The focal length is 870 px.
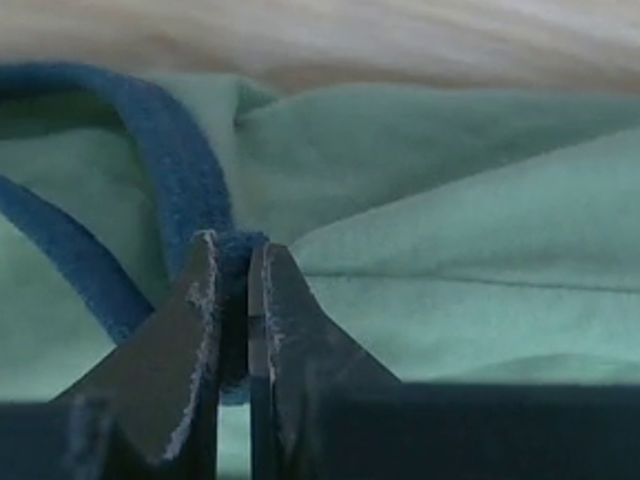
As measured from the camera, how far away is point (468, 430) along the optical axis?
35 millimetres

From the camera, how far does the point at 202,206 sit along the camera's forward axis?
17.8cm

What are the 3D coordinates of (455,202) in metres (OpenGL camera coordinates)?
(0.037, 0.011, -0.244)

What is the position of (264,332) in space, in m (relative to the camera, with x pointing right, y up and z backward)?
(-0.007, -0.011, -0.104)

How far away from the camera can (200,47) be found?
236 millimetres

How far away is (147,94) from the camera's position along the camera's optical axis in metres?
0.209

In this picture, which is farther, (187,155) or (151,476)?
(187,155)

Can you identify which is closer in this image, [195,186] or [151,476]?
[151,476]

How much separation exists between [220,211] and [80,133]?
68mm

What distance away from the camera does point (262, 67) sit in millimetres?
240

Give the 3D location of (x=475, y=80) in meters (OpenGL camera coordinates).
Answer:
(0.045, 0.047, -0.253)

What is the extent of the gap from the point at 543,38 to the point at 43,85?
14.3 cm

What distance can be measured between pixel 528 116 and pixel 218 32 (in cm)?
9.3

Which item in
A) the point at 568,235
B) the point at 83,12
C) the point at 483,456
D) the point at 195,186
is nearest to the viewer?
the point at 483,456

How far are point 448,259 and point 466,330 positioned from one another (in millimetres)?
22

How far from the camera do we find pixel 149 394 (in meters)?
0.084

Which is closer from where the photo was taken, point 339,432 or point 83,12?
point 339,432

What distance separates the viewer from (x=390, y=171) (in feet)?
0.819

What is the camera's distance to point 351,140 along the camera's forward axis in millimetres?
246

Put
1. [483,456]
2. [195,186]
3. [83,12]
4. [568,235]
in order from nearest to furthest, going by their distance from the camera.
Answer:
[483,456]
[195,186]
[83,12]
[568,235]

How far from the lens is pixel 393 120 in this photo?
9.70 inches

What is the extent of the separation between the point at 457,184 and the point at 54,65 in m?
0.115

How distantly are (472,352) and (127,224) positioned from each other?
107mm
